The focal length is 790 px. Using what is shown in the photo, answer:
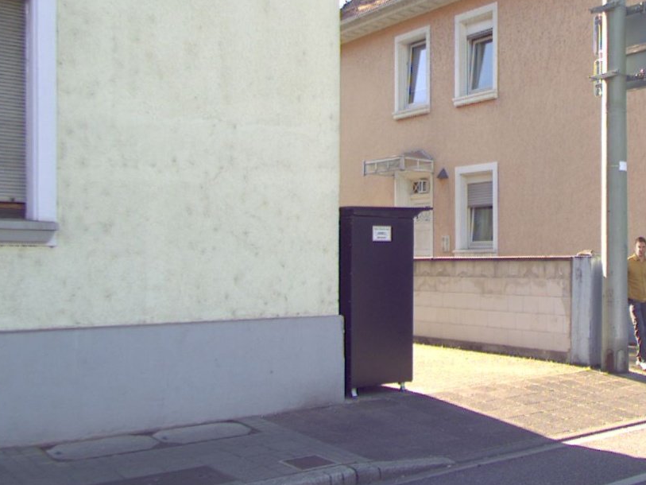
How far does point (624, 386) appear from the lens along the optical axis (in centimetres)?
901

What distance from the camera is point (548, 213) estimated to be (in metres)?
15.4

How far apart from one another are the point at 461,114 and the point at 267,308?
1099 cm

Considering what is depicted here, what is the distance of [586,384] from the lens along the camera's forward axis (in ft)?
29.6

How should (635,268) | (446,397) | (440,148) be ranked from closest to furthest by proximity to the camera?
(446,397) < (635,268) < (440,148)

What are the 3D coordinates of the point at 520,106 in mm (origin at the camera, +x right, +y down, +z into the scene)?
(4109, -2695, 16029)

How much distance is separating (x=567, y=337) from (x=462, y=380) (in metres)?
2.43

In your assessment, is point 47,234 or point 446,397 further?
point 446,397

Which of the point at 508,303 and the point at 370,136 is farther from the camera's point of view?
the point at 370,136

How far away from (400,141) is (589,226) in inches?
238

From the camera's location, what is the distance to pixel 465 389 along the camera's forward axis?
868 cm

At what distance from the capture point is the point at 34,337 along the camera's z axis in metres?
6.47

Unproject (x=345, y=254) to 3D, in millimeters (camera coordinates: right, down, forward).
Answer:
(262, 130, 8411)

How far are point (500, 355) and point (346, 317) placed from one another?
380cm

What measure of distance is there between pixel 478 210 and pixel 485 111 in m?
2.15

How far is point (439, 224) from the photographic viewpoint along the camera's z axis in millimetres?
18126

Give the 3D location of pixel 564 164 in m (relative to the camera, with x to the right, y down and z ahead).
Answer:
(4.74, -1.47, 15.05)

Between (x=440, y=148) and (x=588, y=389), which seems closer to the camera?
(x=588, y=389)

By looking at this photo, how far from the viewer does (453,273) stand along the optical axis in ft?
41.7

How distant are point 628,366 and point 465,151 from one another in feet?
27.0

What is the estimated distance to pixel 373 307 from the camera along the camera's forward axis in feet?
27.4

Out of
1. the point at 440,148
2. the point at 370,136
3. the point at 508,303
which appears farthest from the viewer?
the point at 370,136

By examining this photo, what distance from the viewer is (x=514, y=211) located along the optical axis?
16.2 m
